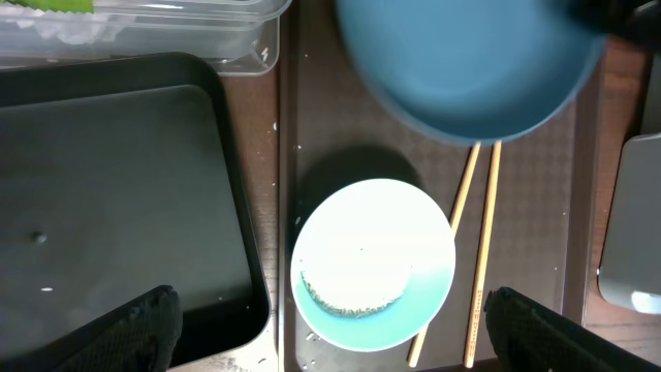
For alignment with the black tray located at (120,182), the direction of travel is left.
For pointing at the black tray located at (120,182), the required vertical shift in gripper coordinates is down.
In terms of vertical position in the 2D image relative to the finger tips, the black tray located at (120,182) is further up.
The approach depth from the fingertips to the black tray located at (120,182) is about 132 mm.
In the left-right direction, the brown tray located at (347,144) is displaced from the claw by 12 mm right.
